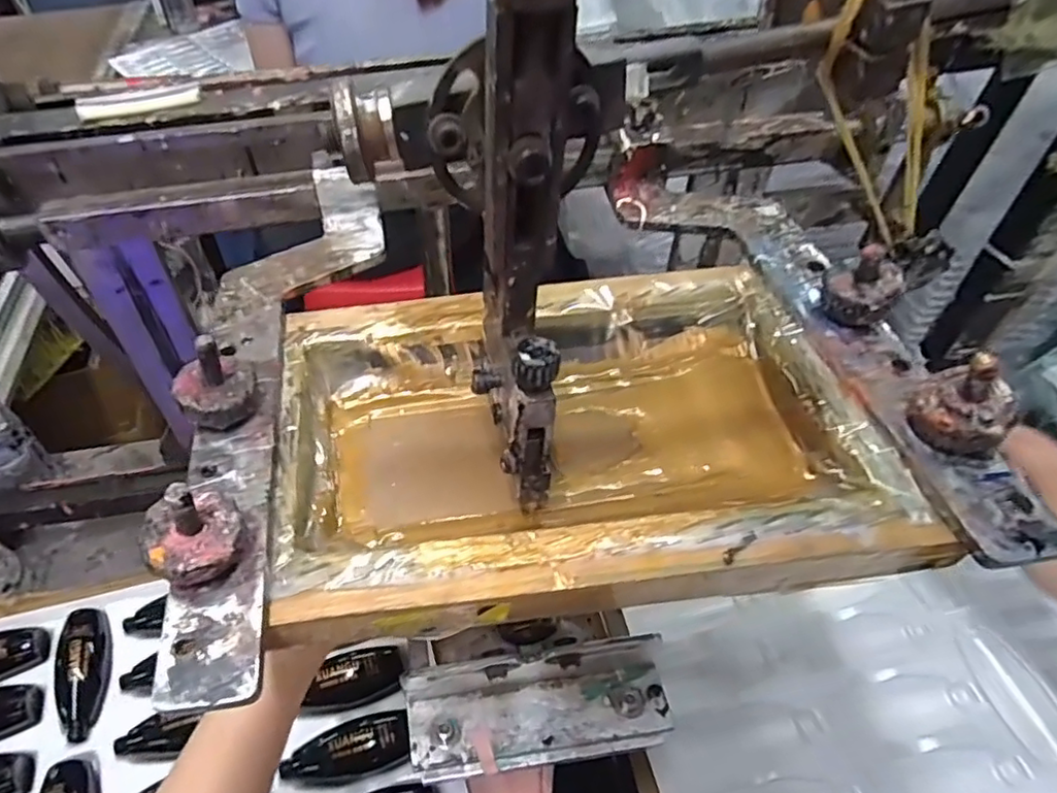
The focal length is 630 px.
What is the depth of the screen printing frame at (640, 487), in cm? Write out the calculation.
Edges: (268, 624), (963, 540)
Actual size ~ 29.6 cm
Size in pixels = sqrt((963 - 268)**2 + (624 - 540)**2) = 700 px
Distance = focal length * actual size / size in pixels = 630 * 29.6 / 700 = 26.6 cm
